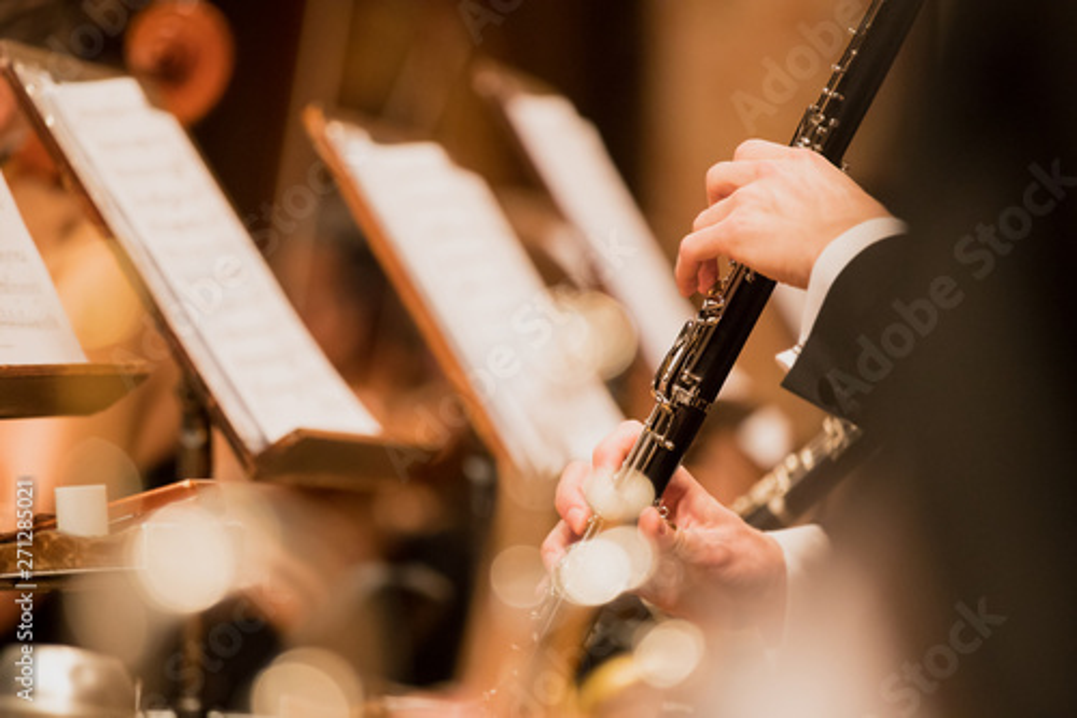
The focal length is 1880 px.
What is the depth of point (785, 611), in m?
1.350
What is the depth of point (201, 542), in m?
1.269
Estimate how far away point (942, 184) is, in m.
1.144
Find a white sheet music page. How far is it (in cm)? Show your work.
Position in the image: (207, 264)
Opposite edges: (82, 83), (315, 427)
Size in the image = √((315 − 82)² + (427 − 83)²) = 415 px
Physical size ≈ 31.0 cm
Distance = focal length × physical size / size in the image = 1880 × 31.0 / 415 = 140.4 cm
